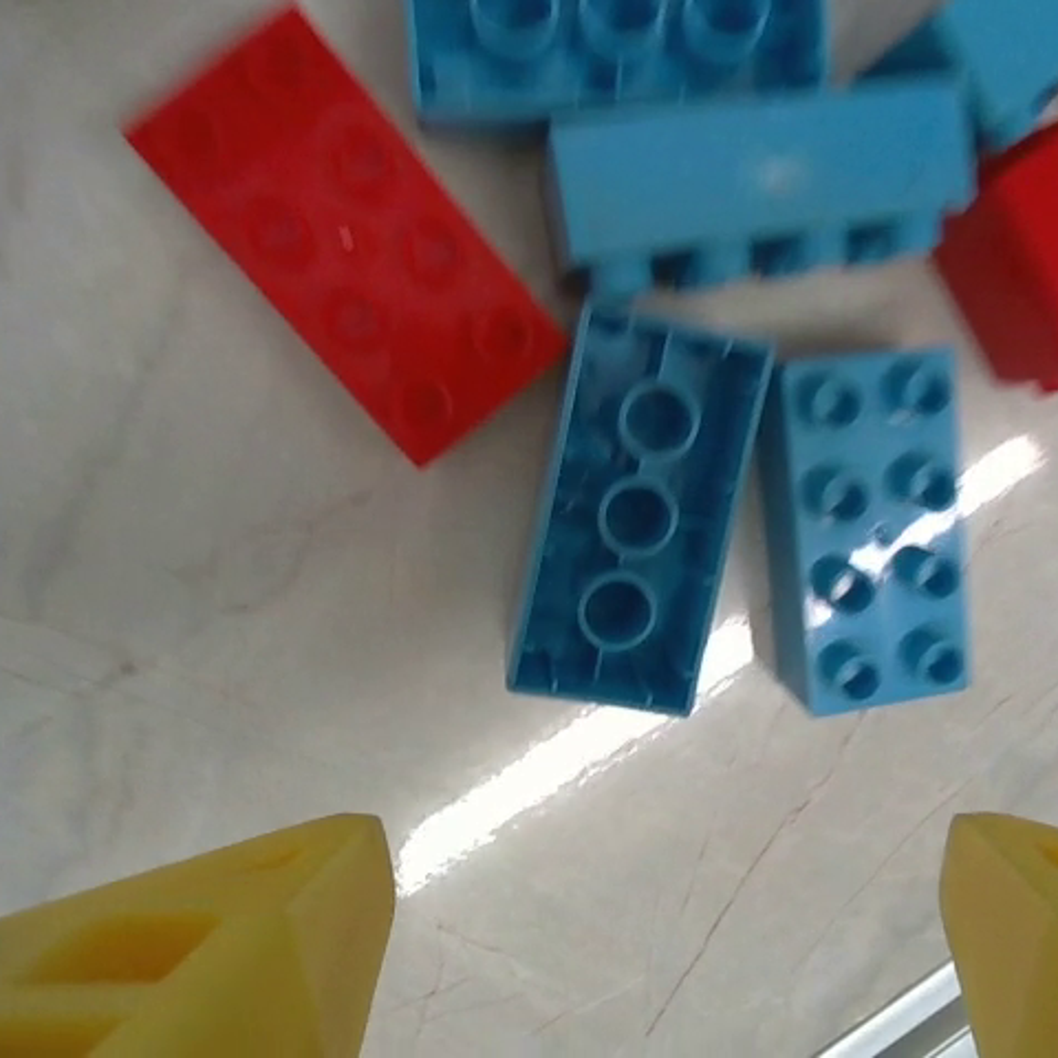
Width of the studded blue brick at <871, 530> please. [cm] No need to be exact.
~4 centimeters
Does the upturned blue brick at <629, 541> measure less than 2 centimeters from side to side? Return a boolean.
false
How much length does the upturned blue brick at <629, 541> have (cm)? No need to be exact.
~6 centimeters
